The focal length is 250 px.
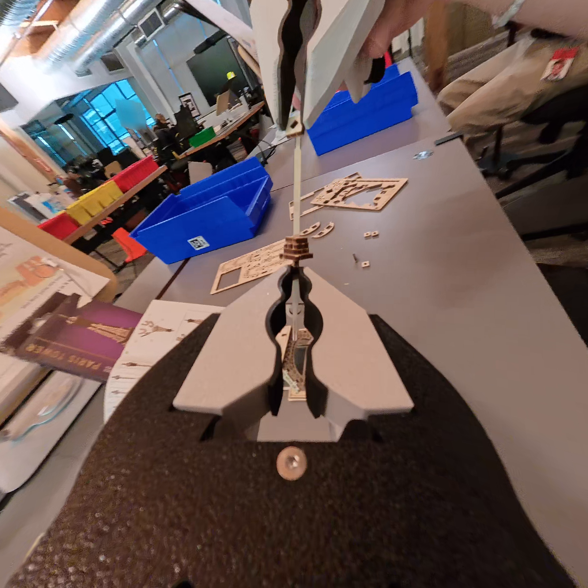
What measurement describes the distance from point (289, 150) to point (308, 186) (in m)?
0.432

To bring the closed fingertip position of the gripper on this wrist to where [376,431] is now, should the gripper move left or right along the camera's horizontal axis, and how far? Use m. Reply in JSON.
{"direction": "right", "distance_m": 0.020}

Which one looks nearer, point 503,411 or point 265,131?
point 503,411

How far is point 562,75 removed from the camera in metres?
0.695

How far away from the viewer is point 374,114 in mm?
651

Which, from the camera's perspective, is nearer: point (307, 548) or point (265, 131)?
point (307, 548)

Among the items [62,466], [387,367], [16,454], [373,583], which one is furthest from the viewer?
[16,454]

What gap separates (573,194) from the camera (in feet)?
1.014

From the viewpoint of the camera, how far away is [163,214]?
660 mm

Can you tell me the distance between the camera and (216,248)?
564 mm

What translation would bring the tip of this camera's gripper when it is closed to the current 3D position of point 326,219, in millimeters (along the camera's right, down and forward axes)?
(60, -123, 305)

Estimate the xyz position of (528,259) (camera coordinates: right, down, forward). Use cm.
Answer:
(23.1, -3.4, 24.3)

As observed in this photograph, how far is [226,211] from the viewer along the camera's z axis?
0.478m

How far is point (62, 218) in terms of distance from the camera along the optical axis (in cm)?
143.7

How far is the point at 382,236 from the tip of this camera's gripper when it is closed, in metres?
0.252

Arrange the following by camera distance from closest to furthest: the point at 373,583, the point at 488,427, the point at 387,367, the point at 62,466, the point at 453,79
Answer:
the point at 373,583 → the point at 387,367 → the point at 488,427 → the point at 62,466 → the point at 453,79

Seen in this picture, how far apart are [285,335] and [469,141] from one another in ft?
7.362

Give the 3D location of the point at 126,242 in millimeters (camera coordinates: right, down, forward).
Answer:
(-2167, -667, 3188)

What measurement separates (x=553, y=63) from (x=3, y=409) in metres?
1.458

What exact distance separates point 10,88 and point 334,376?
862.7 centimetres

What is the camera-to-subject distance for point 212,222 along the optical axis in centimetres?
50.5

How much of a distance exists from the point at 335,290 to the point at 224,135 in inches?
131.95

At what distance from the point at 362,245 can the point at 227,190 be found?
17.91 inches

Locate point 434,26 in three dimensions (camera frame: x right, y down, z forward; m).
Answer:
(1.478, -2.813, 2.591)

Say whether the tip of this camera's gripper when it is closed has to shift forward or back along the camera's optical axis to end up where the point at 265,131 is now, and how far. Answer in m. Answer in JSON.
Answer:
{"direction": "forward", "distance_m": 3.926}

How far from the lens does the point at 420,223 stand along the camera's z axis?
0.345 meters

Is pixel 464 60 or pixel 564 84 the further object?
pixel 464 60
